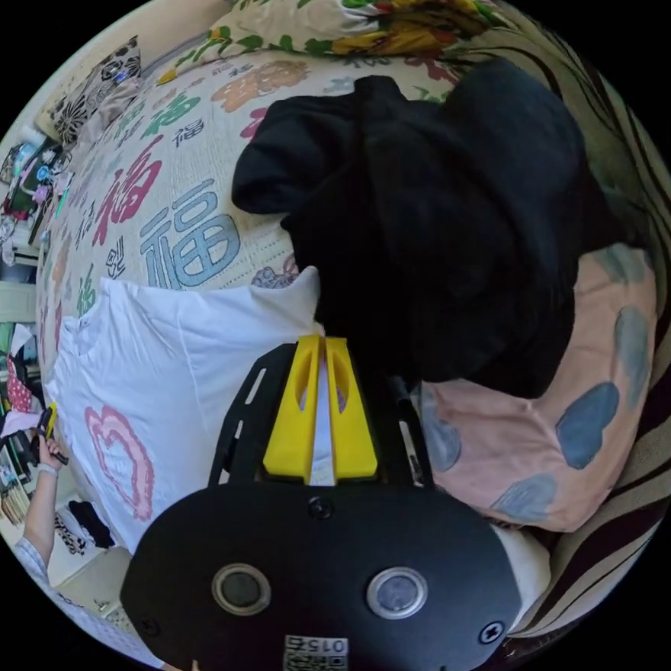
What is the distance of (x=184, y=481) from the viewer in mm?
220

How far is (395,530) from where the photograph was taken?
0.04 meters

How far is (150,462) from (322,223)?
41.4 cm

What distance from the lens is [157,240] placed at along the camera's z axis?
219 millimetres

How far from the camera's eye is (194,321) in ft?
0.70

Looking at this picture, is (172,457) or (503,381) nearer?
(503,381)

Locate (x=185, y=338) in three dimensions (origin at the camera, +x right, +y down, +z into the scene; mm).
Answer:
(-176, 2, 215)

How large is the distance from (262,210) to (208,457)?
0.29 metres

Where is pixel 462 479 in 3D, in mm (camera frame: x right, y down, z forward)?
(109, 119, 139)

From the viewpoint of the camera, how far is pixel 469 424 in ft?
0.49

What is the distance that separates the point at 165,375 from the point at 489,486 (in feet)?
1.19

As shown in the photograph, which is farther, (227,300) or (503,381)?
(227,300)

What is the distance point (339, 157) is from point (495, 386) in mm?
231

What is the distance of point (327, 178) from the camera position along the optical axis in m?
0.17

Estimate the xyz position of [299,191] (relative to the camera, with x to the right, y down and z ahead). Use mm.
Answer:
(-33, -140, 179)

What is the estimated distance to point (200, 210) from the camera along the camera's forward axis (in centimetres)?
21.5

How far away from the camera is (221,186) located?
21.4cm

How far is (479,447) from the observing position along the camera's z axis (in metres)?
0.14

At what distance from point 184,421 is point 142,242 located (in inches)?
10.62

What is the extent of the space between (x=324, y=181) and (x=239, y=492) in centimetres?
21.4
